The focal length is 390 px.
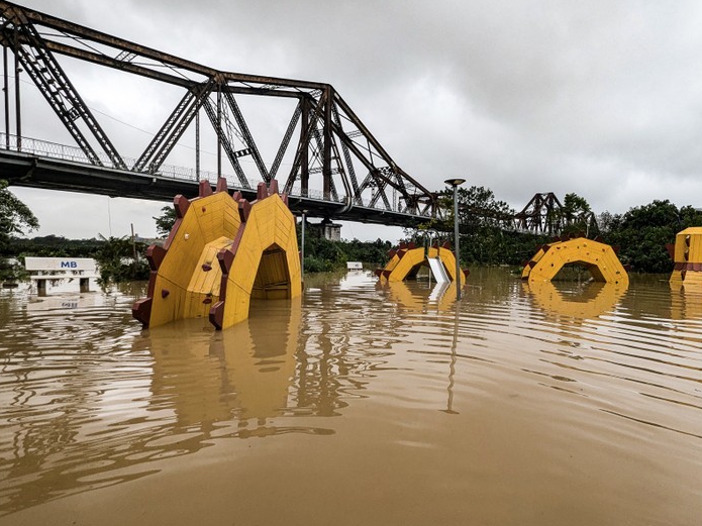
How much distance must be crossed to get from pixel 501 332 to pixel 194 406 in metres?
4.11

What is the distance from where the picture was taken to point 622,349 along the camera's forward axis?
4.28 metres

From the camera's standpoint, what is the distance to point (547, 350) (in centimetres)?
430

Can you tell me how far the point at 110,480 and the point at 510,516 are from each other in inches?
72.3

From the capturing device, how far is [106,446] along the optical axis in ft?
7.66

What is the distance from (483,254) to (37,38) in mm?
39053

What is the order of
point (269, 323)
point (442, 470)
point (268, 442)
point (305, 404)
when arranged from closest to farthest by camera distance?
point (442, 470) → point (268, 442) → point (305, 404) → point (269, 323)

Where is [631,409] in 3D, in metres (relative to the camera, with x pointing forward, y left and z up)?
(2.59, -2.01, -1.05)

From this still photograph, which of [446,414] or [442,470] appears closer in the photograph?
[442,470]

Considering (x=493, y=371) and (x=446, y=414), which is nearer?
(x=446, y=414)

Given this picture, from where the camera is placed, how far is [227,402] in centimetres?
296

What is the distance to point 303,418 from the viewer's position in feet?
8.60

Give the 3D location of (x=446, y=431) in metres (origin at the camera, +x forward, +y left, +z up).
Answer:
(2.35, -0.60, -1.04)

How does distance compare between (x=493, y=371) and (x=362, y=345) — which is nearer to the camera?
(x=493, y=371)

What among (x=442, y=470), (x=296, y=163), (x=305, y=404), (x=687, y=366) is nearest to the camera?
(x=442, y=470)

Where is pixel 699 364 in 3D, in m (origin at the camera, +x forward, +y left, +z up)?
(3.63, -3.56, -1.04)

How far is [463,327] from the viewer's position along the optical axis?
588cm

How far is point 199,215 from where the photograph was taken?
726 centimetres

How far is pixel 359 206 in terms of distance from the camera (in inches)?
1843

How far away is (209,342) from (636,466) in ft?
14.8

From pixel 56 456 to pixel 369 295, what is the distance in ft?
31.2

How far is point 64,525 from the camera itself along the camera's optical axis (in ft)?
5.44

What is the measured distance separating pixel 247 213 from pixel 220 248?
1391mm
